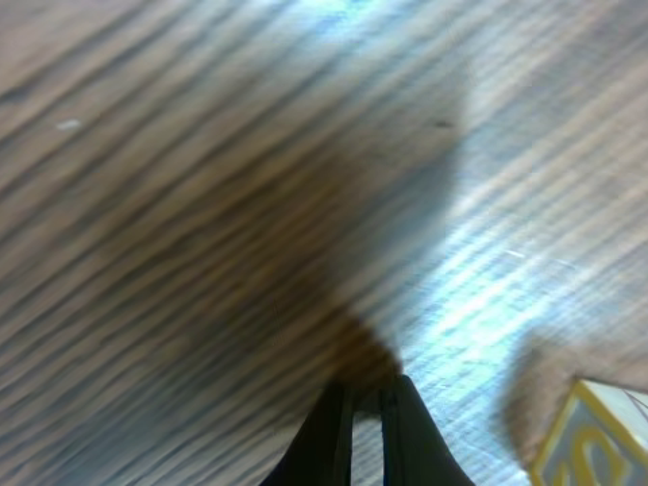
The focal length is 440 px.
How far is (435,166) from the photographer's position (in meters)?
0.081

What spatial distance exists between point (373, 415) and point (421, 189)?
52 millimetres

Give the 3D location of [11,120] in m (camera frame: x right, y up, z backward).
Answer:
(-0.053, 0.021, -0.078)

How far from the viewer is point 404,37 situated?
75mm

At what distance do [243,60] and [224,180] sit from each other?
0.069 ft

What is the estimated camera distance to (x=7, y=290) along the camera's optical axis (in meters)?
0.087

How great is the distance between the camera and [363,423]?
9.8cm

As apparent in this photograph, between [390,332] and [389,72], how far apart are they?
51mm

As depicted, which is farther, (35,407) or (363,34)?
(35,407)

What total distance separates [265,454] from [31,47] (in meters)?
0.090

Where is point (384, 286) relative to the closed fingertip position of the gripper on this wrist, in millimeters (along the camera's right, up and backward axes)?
(5, 25, 7)

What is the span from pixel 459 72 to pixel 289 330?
5.9cm

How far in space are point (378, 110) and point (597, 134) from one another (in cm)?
4.3

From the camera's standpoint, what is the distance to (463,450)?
101 mm

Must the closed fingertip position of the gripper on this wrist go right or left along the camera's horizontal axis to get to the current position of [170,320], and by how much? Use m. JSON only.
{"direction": "left", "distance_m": 0.037}

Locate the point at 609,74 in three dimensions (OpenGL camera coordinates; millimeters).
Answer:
(53, 31, -76)

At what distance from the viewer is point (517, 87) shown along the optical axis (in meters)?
0.077

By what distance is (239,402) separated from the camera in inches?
3.77

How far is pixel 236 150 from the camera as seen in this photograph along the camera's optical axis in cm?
8.0

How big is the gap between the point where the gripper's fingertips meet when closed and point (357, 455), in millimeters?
16

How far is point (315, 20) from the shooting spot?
0.074 m

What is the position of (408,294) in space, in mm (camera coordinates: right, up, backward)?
(17, -11, -89)
